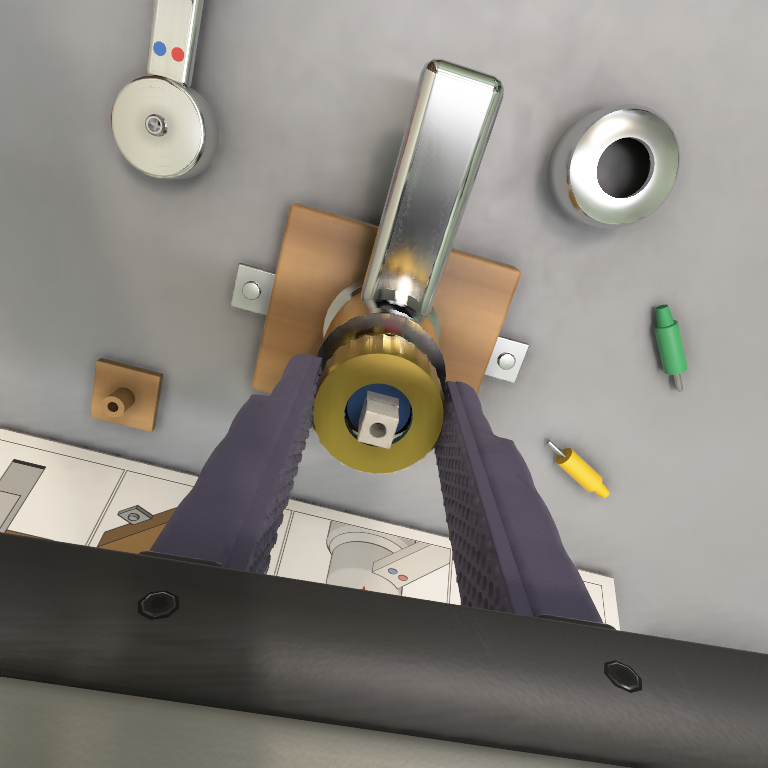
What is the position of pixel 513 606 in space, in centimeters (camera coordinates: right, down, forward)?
(2.2, 3.8, 9.7)

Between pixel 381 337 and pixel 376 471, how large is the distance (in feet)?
0.156

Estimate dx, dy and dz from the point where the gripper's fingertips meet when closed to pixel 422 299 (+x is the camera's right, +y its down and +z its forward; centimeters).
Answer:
(1.8, -4.2, 3.3)

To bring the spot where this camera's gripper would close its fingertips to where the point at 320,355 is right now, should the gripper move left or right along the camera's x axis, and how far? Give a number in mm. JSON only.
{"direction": "left", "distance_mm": 24}

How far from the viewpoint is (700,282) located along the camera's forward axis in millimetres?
301

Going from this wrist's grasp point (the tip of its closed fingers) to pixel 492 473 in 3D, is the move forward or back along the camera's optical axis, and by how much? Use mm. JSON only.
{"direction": "back", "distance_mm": 68}

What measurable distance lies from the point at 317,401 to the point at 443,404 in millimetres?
43

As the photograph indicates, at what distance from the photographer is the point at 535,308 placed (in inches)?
12.06

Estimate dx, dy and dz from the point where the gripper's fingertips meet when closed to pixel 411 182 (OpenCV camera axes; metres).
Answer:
(0.013, -0.084, 0.010)

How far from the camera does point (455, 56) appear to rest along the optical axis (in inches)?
10.42

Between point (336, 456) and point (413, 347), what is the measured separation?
4.7 centimetres

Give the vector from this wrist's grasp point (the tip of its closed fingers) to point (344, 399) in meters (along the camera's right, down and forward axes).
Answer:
(-0.011, 0.000, -0.019)

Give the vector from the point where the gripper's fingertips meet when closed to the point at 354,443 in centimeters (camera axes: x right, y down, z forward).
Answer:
(-0.8, 1.5, -1.3)

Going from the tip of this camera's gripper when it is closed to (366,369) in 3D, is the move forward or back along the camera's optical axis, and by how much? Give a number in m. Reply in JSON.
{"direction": "back", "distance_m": 0.022}

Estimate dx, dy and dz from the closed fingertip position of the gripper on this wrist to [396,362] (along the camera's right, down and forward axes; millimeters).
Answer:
(6, -12, -23)

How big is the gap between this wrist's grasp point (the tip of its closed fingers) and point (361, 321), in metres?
0.033

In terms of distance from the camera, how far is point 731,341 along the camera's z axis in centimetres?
31.2

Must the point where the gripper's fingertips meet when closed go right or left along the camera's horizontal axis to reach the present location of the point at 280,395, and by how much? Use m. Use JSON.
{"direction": "left", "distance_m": 0.028}

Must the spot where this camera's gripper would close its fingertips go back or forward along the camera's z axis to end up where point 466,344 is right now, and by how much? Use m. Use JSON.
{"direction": "forward", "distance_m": 0.087}

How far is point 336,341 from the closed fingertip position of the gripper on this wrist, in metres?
0.031
